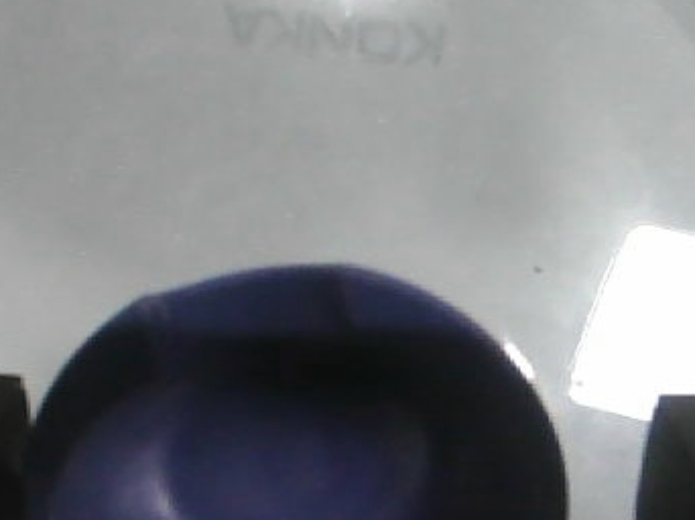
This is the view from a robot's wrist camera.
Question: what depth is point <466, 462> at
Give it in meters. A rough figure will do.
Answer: Around 0.12 meters

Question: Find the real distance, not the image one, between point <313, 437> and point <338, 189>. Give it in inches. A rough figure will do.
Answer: Around 2 inches

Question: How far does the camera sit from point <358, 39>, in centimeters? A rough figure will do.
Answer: Around 15 centimeters

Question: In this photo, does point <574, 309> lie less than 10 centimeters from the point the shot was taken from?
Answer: No

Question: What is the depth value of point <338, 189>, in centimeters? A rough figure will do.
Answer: Around 16 centimeters

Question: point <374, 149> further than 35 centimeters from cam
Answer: No

